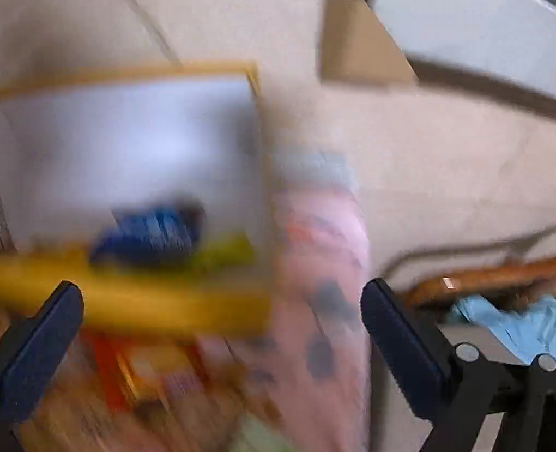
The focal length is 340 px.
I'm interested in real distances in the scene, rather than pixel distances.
distance from the spot at pixel 284,119 to the spot at pixel 58,157: 29 cm.
closer one (the spot at pixel 388,270, the spot at pixel 284,119): The spot at pixel 284,119.
the spot at pixel 60,320 camera depth: 8 cm.
direct distance the spot at pixel 476,322–the spot at pixel 388,270: 22 cm.
camera-to-spot at pixel 476,322 distance: 56 cm.
real distance the spot at pixel 25,217 to the spot at pixel 60,320: 32 cm.
